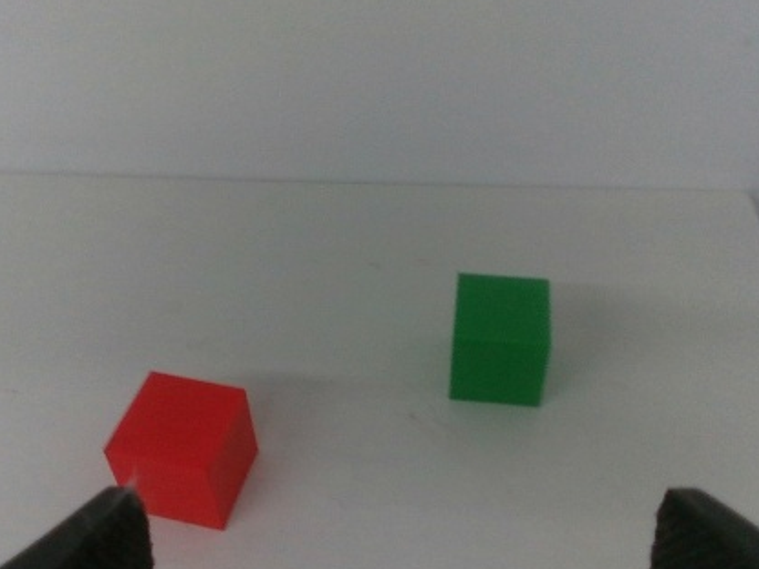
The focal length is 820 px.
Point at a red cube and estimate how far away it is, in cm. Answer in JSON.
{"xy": [181, 449], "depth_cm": 38.5}
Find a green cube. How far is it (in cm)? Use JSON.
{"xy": [500, 347], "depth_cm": 42.6}
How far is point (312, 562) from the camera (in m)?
0.397
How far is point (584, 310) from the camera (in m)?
0.511
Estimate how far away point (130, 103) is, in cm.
58.7
